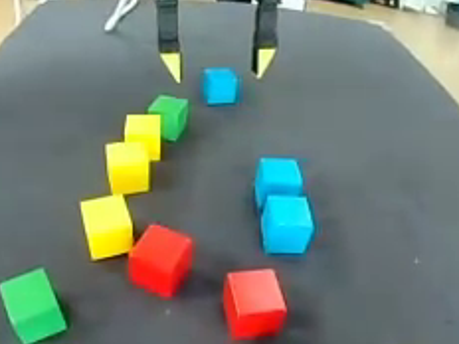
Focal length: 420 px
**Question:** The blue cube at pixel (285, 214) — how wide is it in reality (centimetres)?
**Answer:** 3.6 centimetres

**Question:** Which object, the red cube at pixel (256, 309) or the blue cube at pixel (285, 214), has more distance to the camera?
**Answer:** the blue cube

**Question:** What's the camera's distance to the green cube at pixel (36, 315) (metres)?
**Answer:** 0.206 metres

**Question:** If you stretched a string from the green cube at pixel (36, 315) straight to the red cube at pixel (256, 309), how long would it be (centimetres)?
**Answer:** 12.4 centimetres

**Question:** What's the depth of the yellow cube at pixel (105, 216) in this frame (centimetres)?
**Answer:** 26.5 centimetres

